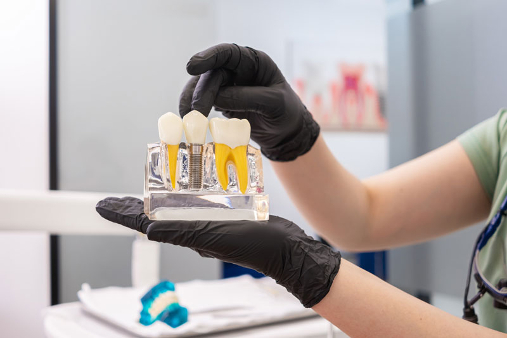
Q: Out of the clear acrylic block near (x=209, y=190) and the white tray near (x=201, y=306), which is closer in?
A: the clear acrylic block
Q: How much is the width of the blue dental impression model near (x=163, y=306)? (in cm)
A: 5.4 centimeters
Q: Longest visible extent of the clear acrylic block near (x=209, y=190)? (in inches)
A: 4.2 inches
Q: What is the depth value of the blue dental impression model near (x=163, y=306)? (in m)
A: 0.744 meters
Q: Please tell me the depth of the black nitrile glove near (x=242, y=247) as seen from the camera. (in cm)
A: 56.2 centimeters
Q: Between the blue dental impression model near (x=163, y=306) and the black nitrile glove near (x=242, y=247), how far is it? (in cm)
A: 21.9 centimeters
